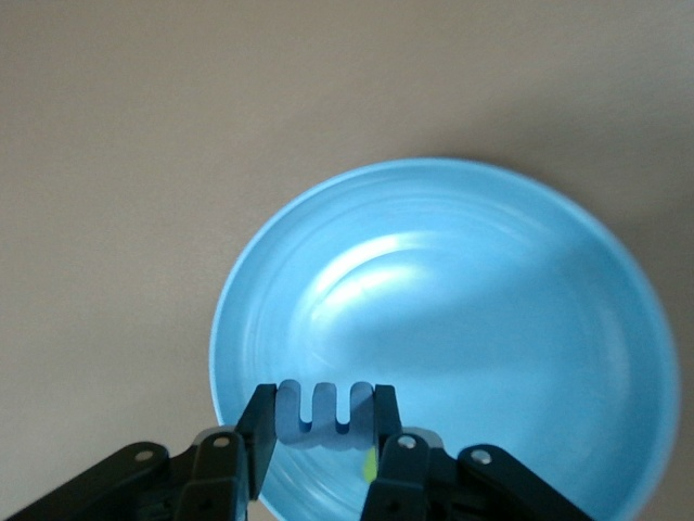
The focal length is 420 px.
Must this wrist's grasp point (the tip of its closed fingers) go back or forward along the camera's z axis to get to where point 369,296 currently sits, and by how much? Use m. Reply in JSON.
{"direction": "forward", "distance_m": 0.042}

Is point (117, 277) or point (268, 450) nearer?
point (268, 450)

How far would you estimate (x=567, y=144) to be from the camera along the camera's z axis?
0.18 m

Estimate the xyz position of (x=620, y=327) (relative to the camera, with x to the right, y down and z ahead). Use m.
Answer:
(0.111, 0.025, 0.171)

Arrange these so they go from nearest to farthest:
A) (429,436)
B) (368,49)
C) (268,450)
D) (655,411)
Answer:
(429,436), (268,450), (655,411), (368,49)

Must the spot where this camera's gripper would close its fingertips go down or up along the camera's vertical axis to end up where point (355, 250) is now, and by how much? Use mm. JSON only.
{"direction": "up", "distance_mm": 69}

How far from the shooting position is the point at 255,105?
211 millimetres

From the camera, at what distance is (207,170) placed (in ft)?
0.73

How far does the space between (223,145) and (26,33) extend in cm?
13.3

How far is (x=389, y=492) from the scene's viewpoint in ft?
0.29

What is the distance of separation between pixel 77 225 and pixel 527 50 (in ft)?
0.83

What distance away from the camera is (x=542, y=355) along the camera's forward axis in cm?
19.1

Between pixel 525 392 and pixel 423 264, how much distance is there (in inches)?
3.00

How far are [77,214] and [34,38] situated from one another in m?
0.10

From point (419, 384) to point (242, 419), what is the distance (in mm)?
100

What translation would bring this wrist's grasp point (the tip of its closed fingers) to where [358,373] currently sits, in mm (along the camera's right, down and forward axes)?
(14, -8, 47)

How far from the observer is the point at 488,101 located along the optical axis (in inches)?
7.38

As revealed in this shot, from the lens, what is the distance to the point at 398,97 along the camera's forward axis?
19.5 cm

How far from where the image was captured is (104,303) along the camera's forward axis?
247mm

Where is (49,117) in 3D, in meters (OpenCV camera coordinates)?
(-0.172, -0.084, 0.237)

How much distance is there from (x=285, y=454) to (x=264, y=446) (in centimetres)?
9.0

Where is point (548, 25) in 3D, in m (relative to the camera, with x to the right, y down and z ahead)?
(0.085, -0.102, 0.178)

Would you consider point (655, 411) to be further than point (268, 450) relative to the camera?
Yes

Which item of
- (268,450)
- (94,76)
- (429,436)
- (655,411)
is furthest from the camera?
(94,76)

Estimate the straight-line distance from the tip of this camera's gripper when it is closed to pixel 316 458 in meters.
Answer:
0.07

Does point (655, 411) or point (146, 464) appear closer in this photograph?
point (146, 464)

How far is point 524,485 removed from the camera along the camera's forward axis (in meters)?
0.10
